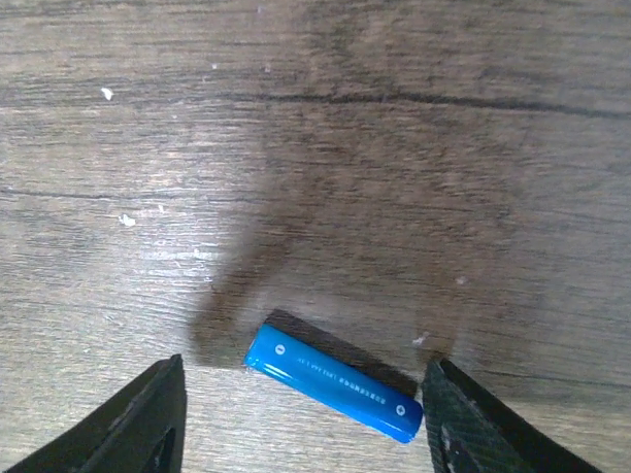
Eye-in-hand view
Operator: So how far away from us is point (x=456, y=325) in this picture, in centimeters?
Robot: 8.8 centimeters
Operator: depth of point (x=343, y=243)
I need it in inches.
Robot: 3.3 inches
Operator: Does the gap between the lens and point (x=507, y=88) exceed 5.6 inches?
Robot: no
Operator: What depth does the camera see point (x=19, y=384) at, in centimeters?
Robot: 12.2 centimeters
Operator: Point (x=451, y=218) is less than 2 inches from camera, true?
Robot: no
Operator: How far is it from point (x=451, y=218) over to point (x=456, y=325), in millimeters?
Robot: 25 millimeters
